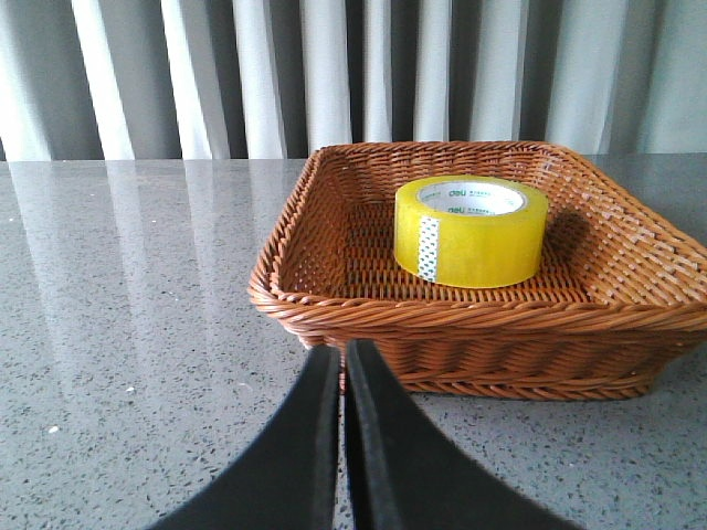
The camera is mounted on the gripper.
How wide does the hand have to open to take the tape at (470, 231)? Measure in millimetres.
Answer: 107 millimetres
